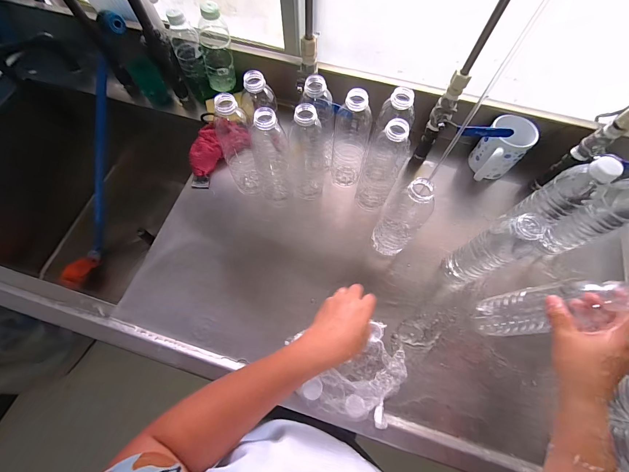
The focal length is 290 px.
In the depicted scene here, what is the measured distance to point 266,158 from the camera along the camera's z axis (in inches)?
21.64

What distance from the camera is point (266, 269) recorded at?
0.548m

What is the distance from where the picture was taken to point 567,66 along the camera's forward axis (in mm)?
593

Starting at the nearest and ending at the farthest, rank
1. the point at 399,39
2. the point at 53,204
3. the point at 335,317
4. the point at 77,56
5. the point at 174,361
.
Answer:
the point at 335,317 < the point at 174,361 < the point at 399,39 < the point at 77,56 < the point at 53,204

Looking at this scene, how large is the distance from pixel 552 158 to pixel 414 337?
1.509ft

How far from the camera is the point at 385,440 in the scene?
44.0 cm

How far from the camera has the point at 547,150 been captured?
0.589 meters

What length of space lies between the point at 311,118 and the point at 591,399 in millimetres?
463

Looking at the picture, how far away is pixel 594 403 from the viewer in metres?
0.302

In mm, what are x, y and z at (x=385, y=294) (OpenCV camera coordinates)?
(128, 106, 528)

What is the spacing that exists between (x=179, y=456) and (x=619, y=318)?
496 millimetres

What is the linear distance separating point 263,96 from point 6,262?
3.034ft

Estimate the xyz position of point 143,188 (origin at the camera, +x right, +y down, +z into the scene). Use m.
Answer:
(-0.539, -0.151, 0.919)

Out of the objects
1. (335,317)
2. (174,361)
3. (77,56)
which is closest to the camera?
(335,317)

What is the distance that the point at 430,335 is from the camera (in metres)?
0.499

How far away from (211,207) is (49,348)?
0.962m

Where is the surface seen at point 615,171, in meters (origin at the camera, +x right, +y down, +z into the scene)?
(0.390, -0.083, 0.377)

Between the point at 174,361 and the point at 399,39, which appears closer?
the point at 174,361

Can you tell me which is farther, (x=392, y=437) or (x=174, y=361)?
(x=174, y=361)

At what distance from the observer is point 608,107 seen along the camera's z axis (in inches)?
22.68

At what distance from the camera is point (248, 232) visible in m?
0.558

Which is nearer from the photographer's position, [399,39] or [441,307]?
[441,307]
